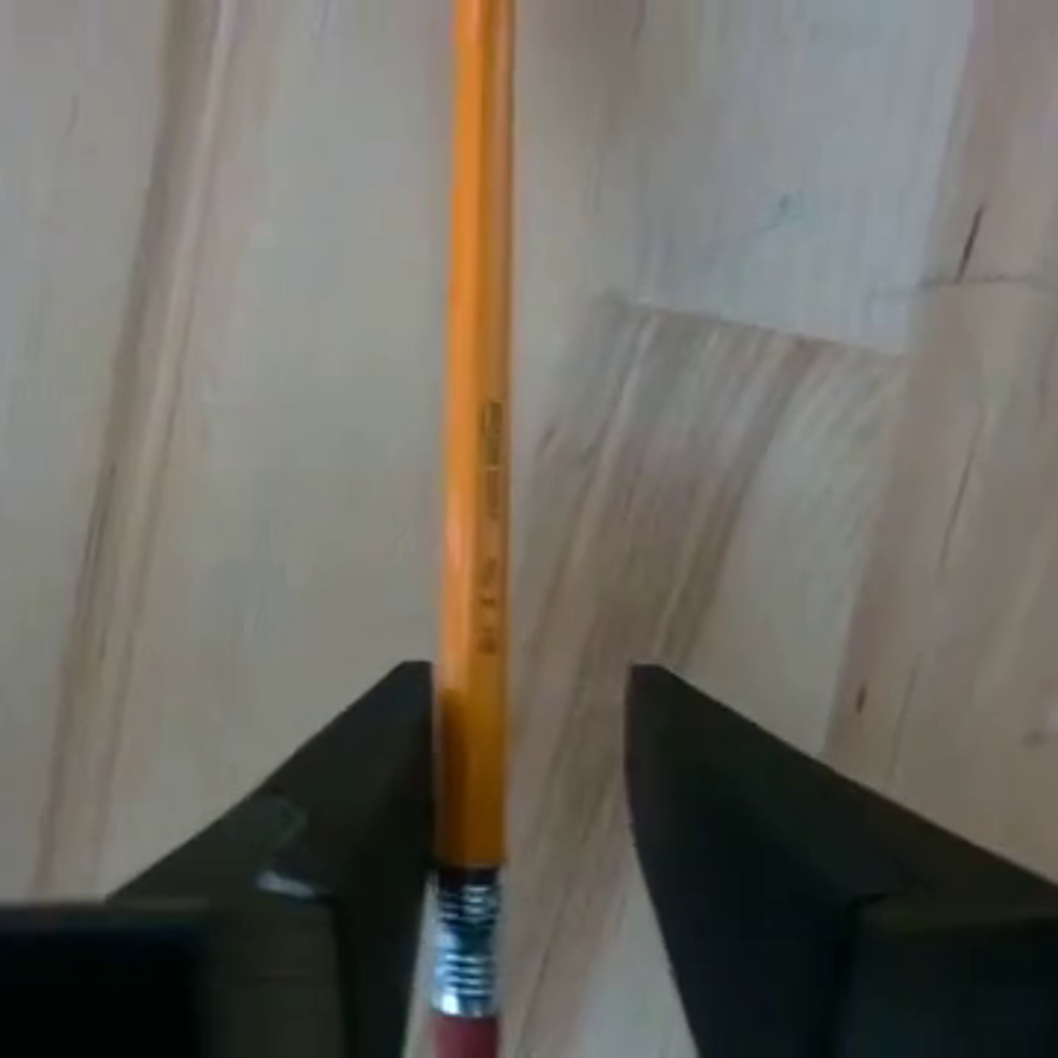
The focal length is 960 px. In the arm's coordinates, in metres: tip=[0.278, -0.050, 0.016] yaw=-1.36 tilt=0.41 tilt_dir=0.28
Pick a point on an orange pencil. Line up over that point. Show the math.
Orange pencil: at (471, 671)
Where the gripper would land: (522, 683)
Offset right in the image: about -0.006 m
Offset up in the image: about 0.004 m
Image right, in the arm's axes = (cos(yaw), sin(yaw)) = (cos(-1.36), sin(-1.36)) = (0.209, -0.978)
Image up, in the arm's axes = (-sin(yaw), cos(yaw)) = (0.978, 0.209)
Move = offset right * image right + offset up * image up = -0.006 * (0.209, -0.978) + 0.004 * (0.978, 0.209) = (0.003, 0.007) m
Target = tip + move = (0.278, -0.050) + (0.003, 0.007) = (0.281, -0.043) m
Length of the move = sqrt(0.003^2 + 0.007^2) = 0.008 m
Already lined up (within 0.02 m)? 0.008 < 0.02, so yes
